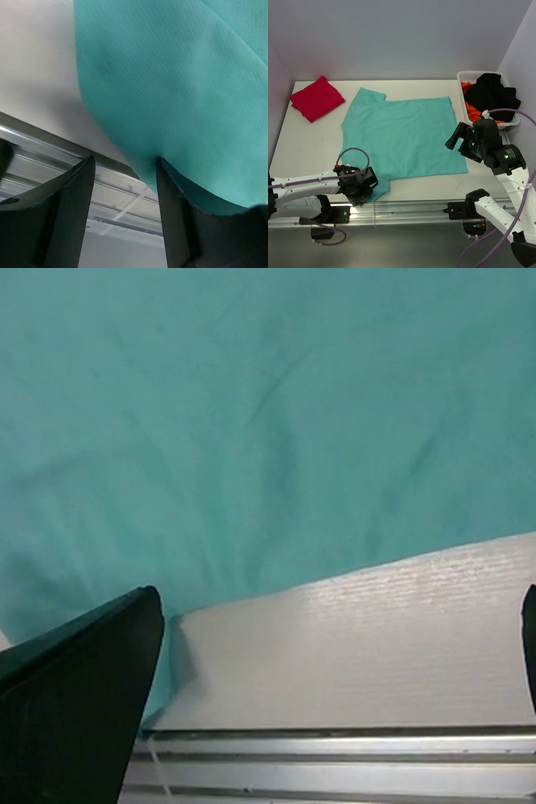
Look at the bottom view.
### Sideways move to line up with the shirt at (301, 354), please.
Left 3.2 cm

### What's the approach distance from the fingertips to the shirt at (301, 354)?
22.9 cm

